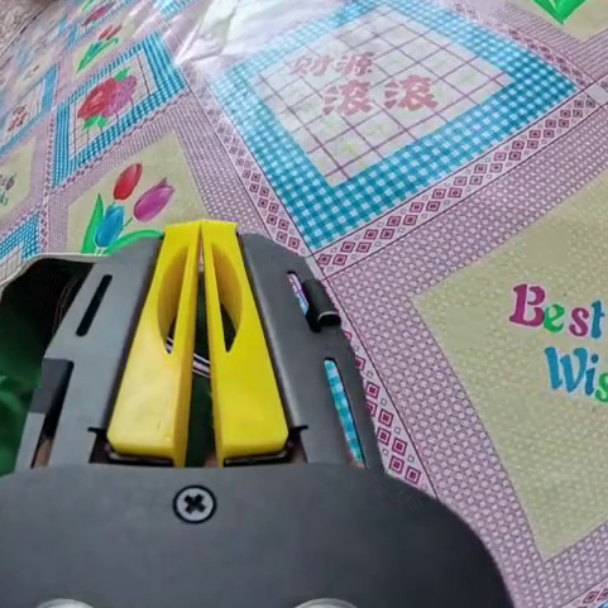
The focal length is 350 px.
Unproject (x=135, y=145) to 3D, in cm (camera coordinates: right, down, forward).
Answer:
(-21.9, -20.8, 40.0)

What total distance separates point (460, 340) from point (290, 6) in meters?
0.482

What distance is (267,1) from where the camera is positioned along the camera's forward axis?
1.370ft

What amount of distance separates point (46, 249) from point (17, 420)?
0.243m

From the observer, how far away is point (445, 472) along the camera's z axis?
8.36 inches

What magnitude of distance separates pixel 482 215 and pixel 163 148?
35.5 cm

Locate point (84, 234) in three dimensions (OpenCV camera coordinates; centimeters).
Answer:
(-27.6, -8.2, 38.1)

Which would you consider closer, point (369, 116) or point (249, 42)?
point (369, 116)

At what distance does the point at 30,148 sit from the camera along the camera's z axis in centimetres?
53.4

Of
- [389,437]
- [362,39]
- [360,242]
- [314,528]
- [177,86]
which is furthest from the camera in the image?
[177,86]

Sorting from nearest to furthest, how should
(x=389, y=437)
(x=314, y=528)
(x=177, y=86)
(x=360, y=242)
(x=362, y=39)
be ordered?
(x=314, y=528)
(x=389, y=437)
(x=360, y=242)
(x=362, y=39)
(x=177, y=86)

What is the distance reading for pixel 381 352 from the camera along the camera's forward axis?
0.248m

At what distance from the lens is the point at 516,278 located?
9.11 inches

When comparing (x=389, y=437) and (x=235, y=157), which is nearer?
(x=389, y=437)

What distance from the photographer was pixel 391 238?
0.268 meters

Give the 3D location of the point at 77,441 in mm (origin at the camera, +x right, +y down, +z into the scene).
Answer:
(-41, 28, 56)

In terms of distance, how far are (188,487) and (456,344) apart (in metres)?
0.217

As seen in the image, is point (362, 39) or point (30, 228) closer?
point (362, 39)

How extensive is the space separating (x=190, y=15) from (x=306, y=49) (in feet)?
1.079

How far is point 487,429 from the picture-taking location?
21.2 cm

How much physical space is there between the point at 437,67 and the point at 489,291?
8.78 inches

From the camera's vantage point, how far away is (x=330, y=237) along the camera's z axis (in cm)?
28.3

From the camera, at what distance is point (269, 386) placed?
0.076 m
